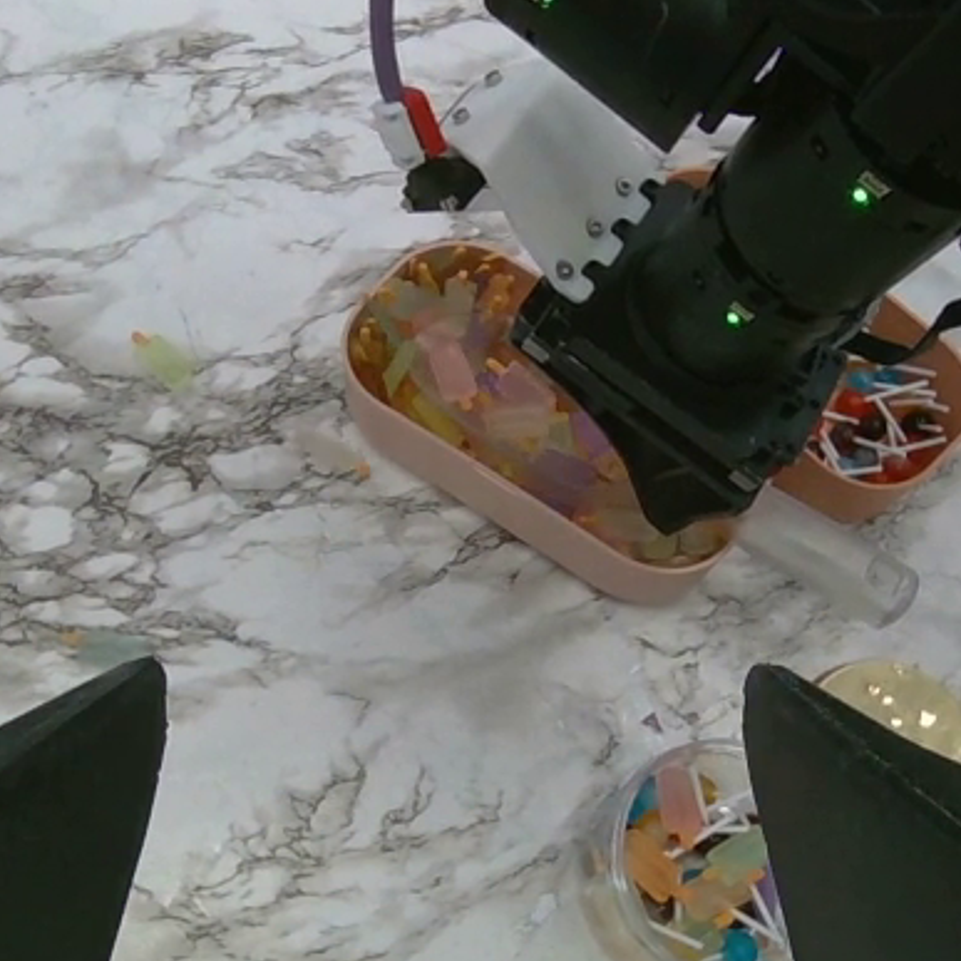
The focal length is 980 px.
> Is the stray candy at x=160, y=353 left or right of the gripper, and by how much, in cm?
left by 14.9
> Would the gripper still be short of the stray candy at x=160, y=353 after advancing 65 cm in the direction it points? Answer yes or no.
no
